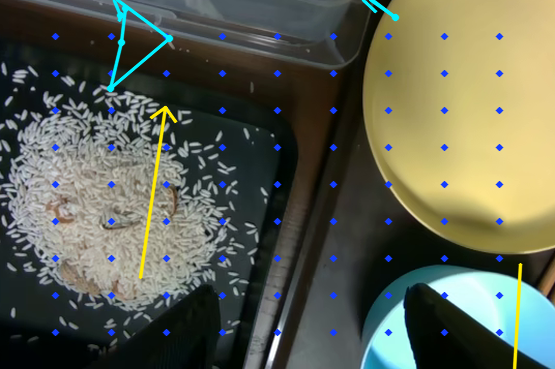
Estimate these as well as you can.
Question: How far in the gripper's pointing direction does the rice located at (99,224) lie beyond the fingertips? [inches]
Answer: about 4in

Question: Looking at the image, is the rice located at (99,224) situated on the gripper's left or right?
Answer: left

